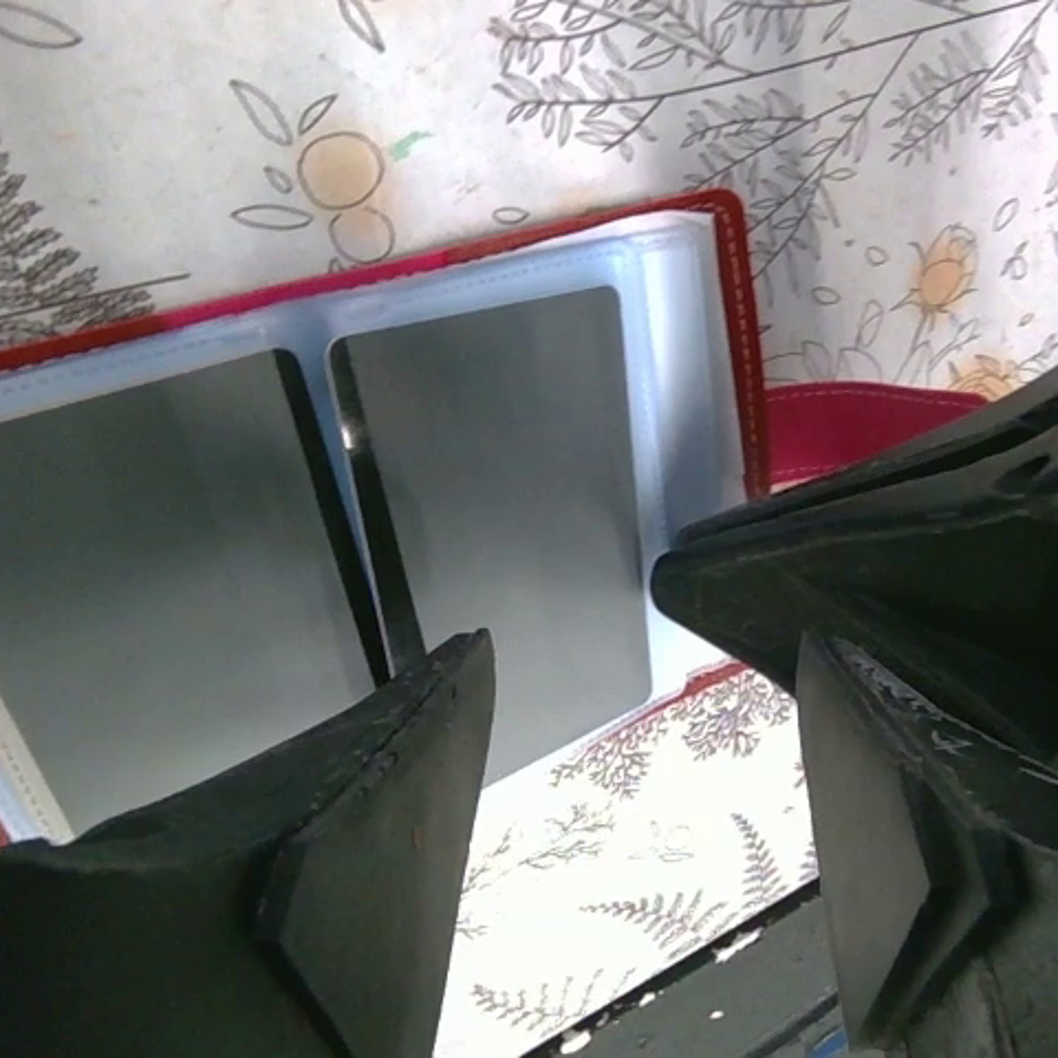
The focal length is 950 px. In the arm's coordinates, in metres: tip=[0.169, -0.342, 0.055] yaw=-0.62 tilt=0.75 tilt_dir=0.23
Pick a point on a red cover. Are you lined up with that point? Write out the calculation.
Red cover: at (818, 428)
Going straight down, the gripper lands at: (561, 592)
Error right in the image: about 0.062 m
Error up in the image: about 0.023 m
Image right, in the arm's axes = (cos(yaw), sin(yaw)) = (cos(-0.62), sin(-0.62)) = (0.814, -0.581)
Image up, in the arm's axes = (-sin(yaw), cos(yaw)) = (0.581, 0.814)
Move = error right * image right + error up * image up = 0.062 * (0.814, -0.581) + 0.023 * (0.581, 0.814) = (0.064, -0.017) m
Target = tip + move = (0.169, -0.342) + (0.064, -0.017) = (0.233, -0.359) m
Distance to move = sqrt(0.064^2 + (-0.017)^2) = 0.066 m
Lined up (within 0.02 m)? 0.066 >= 0.02, so no
